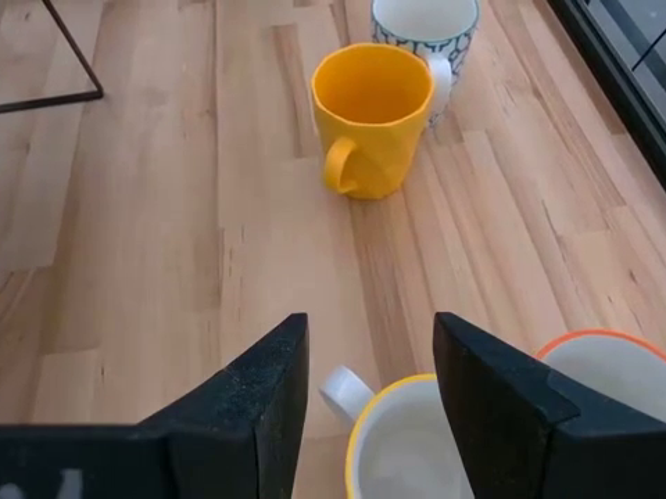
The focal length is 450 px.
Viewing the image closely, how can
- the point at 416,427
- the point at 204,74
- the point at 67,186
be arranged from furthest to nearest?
the point at 204,74 > the point at 67,186 > the point at 416,427

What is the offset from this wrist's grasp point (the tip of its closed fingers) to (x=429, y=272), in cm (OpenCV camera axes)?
(6.6, -0.1, 25.2)

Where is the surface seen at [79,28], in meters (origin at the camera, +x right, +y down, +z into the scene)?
(-0.303, -0.265, 0.536)

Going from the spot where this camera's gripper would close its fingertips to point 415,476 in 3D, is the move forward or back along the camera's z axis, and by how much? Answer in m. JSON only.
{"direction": "forward", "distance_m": 0.151}

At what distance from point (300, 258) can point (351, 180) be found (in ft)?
0.249

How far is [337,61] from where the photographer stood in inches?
13.59

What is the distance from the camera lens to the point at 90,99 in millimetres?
472

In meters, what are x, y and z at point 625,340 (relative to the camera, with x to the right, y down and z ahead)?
(0.145, 0.045, 0.219)

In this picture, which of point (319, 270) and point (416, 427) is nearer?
point (416, 427)

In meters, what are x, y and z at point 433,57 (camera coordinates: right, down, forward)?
(0.077, -0.147, 0.342)

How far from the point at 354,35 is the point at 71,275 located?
1.265ft

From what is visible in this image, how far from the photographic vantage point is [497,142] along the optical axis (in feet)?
1.398

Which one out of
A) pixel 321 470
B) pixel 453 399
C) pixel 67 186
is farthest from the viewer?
pixel 67 186

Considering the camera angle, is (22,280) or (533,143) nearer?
(22,280)

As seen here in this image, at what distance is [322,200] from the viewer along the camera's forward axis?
1.309 ft

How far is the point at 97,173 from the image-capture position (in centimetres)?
42.1

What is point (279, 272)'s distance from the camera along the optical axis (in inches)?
14.37

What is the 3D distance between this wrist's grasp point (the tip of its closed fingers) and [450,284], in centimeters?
26.0

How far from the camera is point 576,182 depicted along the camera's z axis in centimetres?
40.0

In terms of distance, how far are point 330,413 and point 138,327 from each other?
0.530 feet

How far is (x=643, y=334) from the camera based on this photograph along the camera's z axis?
330mm

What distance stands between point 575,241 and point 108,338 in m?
0.382

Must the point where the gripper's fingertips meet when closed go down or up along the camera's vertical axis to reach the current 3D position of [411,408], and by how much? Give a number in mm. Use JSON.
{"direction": "down", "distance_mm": 60}

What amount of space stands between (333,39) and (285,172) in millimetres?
197

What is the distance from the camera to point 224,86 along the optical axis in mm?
475

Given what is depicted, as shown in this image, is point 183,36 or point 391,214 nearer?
point 391,214

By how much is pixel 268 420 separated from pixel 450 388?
44mm
